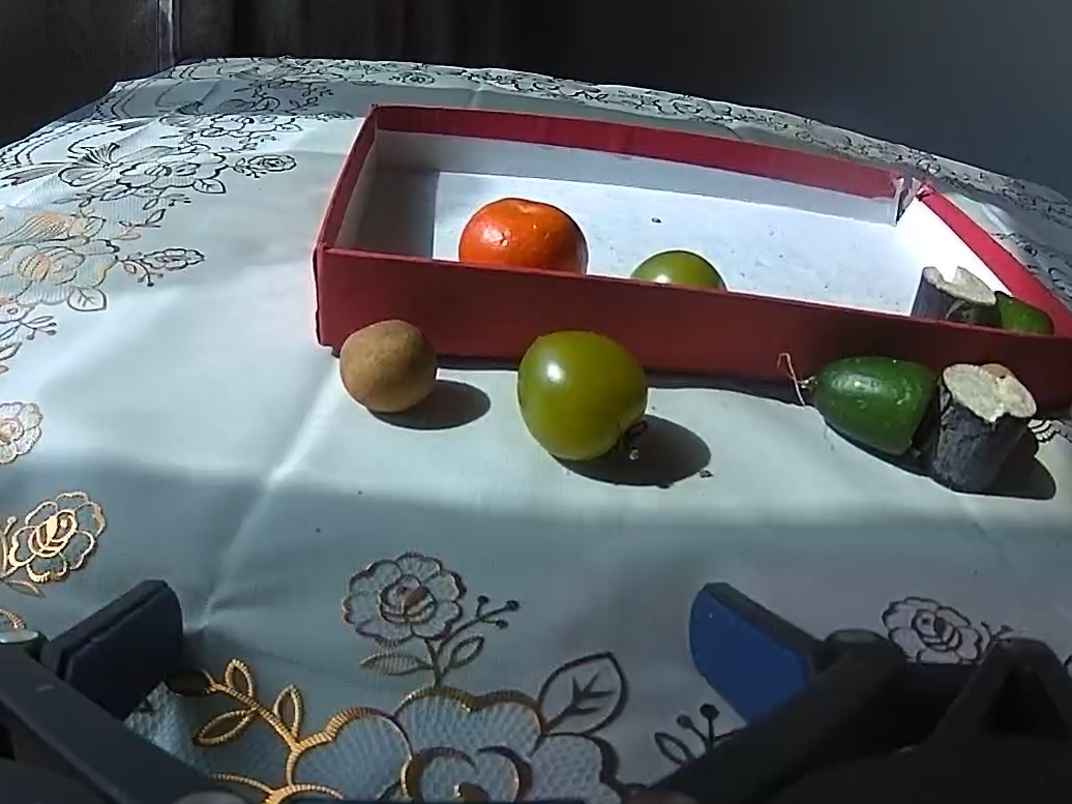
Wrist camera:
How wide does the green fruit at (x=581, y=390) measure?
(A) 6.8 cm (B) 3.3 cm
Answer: (B) 3.3 cm
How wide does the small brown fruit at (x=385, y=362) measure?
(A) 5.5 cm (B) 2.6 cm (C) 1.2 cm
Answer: (B) 2.6 cm
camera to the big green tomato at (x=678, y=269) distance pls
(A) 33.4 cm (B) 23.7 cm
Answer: (B) 23.7 cm
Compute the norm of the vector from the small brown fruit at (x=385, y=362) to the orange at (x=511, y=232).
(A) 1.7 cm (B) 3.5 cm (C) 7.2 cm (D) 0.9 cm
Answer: (C) 7.2 cm
